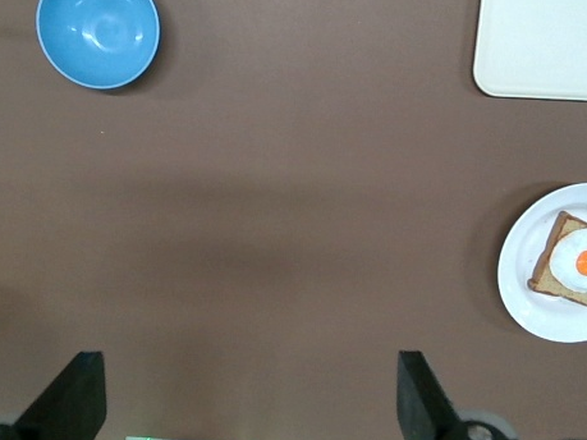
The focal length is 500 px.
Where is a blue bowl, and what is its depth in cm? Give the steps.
Location: (96, 14)
Opposite edges: (36, 26), (159, 26)
Apparent size = 159 − 36 = 123 px
Actual size ≈ 13.4 cm
Distance = focal length × actual size ÷ apparent size = 500 × 13.4 ÷ 123 = 54.5 cm
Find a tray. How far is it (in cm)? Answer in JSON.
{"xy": [585, 9], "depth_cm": 60.6}
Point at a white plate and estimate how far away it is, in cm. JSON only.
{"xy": [554, 319], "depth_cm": 67.0}
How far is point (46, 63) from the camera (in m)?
0.599
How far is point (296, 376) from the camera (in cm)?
70.0
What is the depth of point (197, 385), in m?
0.698
